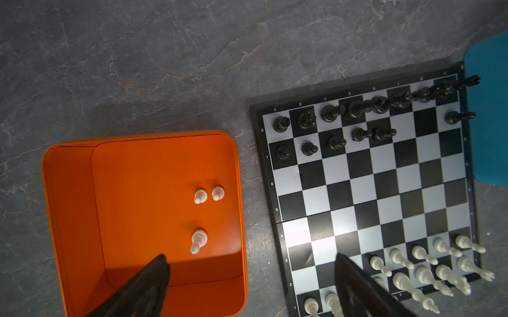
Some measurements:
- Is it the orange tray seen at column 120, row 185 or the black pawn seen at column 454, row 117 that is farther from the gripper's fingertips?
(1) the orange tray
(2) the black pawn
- 2
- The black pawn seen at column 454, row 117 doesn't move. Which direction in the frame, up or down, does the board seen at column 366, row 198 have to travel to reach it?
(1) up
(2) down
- 1
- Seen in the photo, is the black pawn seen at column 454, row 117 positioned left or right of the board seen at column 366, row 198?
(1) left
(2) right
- 2
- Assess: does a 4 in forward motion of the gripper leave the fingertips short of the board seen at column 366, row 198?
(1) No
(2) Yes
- 2
